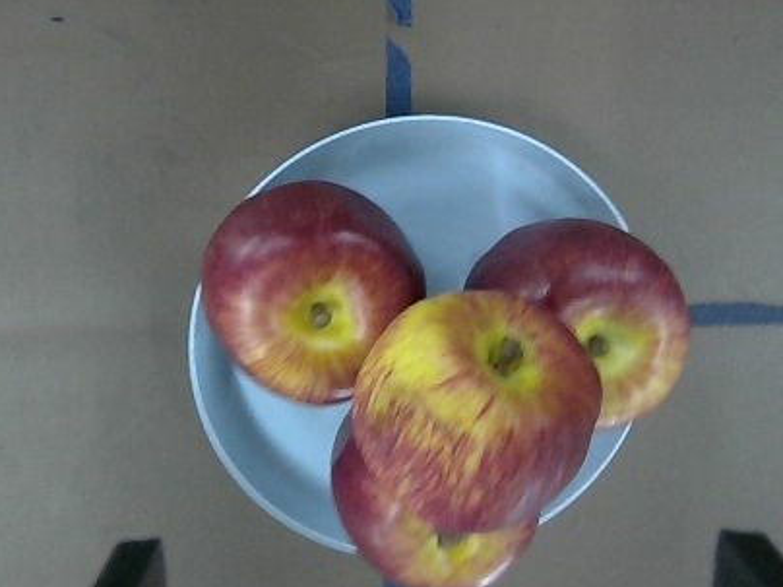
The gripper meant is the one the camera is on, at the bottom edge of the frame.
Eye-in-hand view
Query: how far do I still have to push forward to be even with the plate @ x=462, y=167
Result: About 194 millimeters
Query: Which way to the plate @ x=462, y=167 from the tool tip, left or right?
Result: Right
